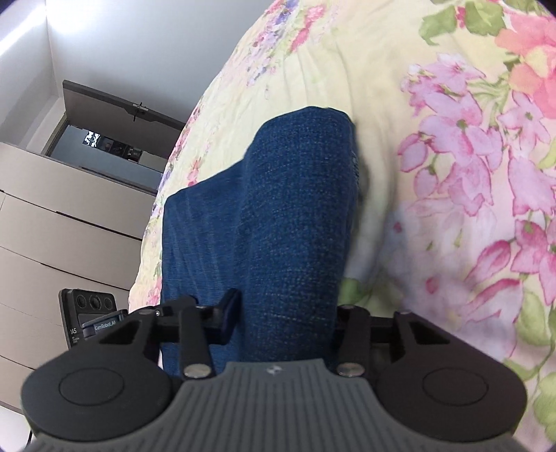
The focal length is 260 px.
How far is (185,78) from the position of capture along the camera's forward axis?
1992mm

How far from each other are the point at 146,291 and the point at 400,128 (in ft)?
2.67

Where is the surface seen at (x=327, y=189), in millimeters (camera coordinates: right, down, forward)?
(20, -16, 94)

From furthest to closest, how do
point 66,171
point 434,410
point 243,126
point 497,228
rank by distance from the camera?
point 66,171 > point 243,126 > point 497,228 > point 434,410

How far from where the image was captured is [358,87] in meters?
0.19

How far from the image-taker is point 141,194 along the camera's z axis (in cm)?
205.1

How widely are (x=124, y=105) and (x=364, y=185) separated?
265.5cm

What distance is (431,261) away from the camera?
106 millimetres

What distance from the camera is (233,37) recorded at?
5.185 feet

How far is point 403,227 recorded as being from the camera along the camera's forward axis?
12.5 centimetres

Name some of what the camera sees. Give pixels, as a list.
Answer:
- jeans (292,209)

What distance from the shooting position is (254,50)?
0.55m

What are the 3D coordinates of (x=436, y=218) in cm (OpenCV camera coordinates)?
(7.9, -0.7, 10.9)

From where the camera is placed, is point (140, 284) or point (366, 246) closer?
point (366, 246)

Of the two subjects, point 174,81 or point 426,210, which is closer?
point 426,210

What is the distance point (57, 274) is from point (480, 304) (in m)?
2.29

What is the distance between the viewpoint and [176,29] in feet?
4.87

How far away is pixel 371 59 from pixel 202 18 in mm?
2016
